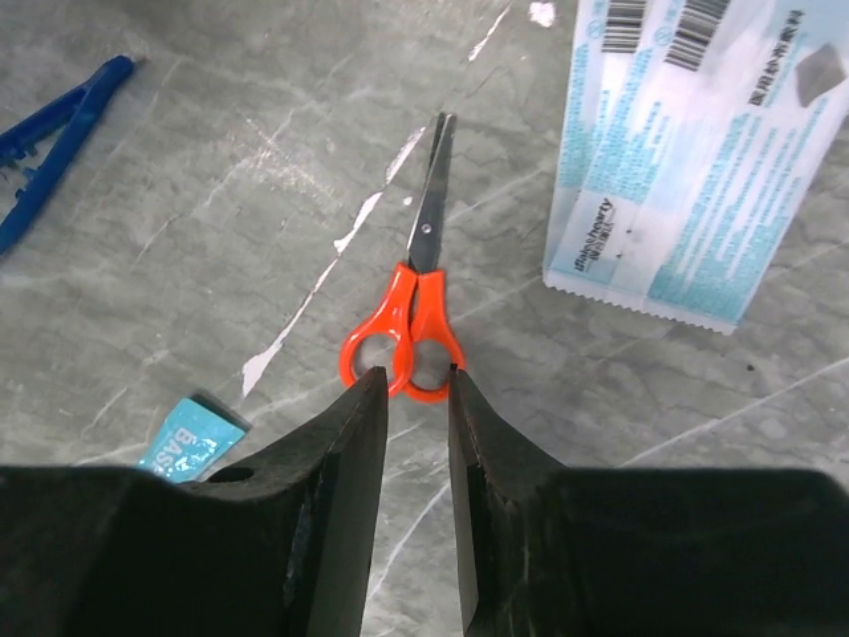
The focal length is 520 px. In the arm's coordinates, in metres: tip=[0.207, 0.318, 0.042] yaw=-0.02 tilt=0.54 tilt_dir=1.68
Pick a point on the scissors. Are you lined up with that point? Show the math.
Scissors: at (393, 319)
Where the gripper would land: (424, 349)
Offset right in the picture ~ -0.009 m
Offset up in the picture ~ 0.011 m
Picture right, in the arm's axes = (cos(yaw), sin(yaw)) = (cos(-0.02), sin(-0.02)) = (1.000, -0.020)
Picture up, in the arm's axes = (-sin(yaw), cos(yaw)) = (0.020, 1.000)
Move = offset right * picture right + offset up * picture up = -0.009 * (1.000, -0.020) + 0.011 * (0.020, 1.000) = (-0.009, 0.011) m
Goal = tip + move = (0.207, 0.318) + (-0.009, 0.011) = (0.198, 0.329) m
Length of the move = sqrt((-0.009)**2 + 0.011**2) = 0.014 m
Lined up (within 0.02 m)? 0.014 < 0.02, so yes
